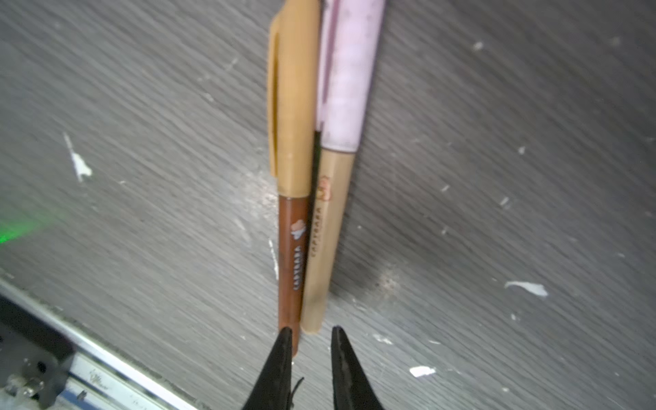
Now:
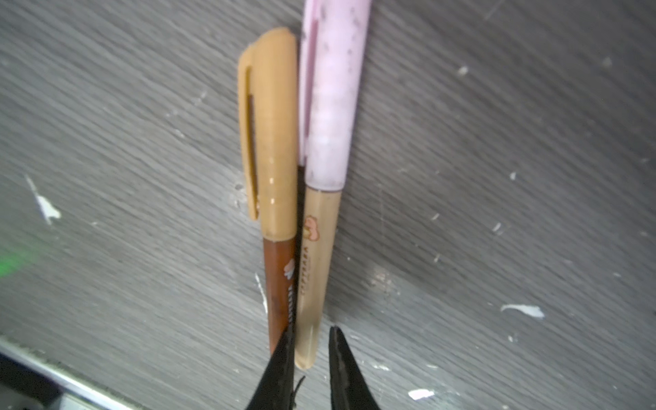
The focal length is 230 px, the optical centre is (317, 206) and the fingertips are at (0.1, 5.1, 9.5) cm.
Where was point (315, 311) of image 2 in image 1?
[323, 278]
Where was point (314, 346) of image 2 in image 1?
[320, 317]
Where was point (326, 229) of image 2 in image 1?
[339, 190]
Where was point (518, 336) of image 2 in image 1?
[521, 315]
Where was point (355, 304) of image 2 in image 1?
[362, 274]
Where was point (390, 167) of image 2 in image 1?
[404, 137]
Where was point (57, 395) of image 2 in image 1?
[70, 352]
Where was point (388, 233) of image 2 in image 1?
[399, 203]
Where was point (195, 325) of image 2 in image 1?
[207, 288]
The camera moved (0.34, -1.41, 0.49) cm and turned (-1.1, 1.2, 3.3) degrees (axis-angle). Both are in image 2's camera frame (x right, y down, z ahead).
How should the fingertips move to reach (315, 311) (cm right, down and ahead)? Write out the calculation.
Match in image 1: (323, 278)
Lens distortion: small
Without the rotation = (323, 278) rotated by (1.1, -1.2, -3.3) degrees = (322, 273)
Parallax in y = 273 - 311 = -38 px
Pixels from centre = 273 - 206 = 67 px
Depth = (focal length × move down - pixels from centre × move ahead) / parallax = (230 × (-1.41) - 67 × 0.49) / (-38) = (-324.3 - 32.83) / (-38) = -357.13 / (-38) = 9.4 cm
Right of the camera ≈ -0.1 cm
Down from the camera ≈ 4.0 cm
Offset = (right, down, depth) - fingertips = (-0.1, 4.0, 9.4) - (0.1, 5.1, 9.5) = (-0.2, -1.1, -0.1) cm
Between the fingers? maybe
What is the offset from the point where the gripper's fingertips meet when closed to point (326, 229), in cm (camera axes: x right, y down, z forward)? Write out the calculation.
Match in image 1: (339, 190)
Lens distortion: small
Without the rotation = (339, 190) rotated by (1.1, -1.2, -3.3) degrees = (333, 184)
Parallax in y = 184 - 229 = -45 px
Pixels from centre = 184 - 206 = -22 px
Depth = (focal length × move down - pixels from centre × move ahead) / parallax = (230 × (-1.41) - (-22) × 0.49) / (-45) = (-324.3 - (-10.78)) / (-45) = -313.52 / (-45) = 7.0 cm
Right of the camera = (x - centre x) × depth / focal length = (326 - 317) × 7.0 / 230 = 0.3 cm
Down from the camera = (y - centre y) × depth / focal length = (229 - 206) × 7.0 / 230 = 0.7 cm
Offset = (right, down, depth) - fingertips = (0.3, 0.7, 7.0) - (0.1, 5.1, 9.5) = (0.2, -4.4, -2.5) cm
Between the fingers? no
